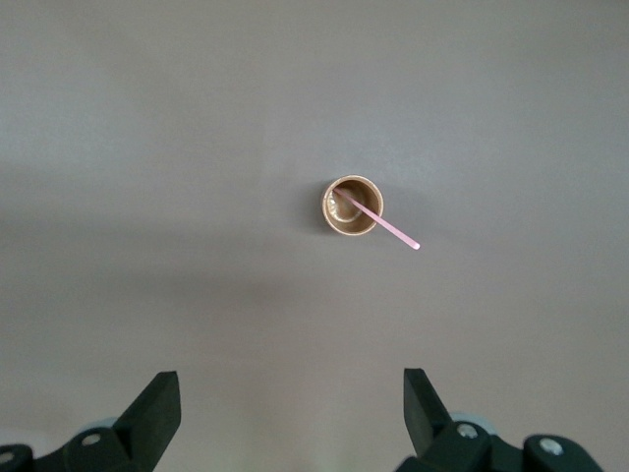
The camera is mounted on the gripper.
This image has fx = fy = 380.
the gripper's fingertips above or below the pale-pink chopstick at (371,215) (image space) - below
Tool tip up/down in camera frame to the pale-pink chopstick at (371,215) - up
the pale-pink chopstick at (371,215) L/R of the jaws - right
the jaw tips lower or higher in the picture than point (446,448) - higher
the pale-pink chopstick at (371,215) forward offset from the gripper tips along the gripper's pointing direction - 14.0 inches
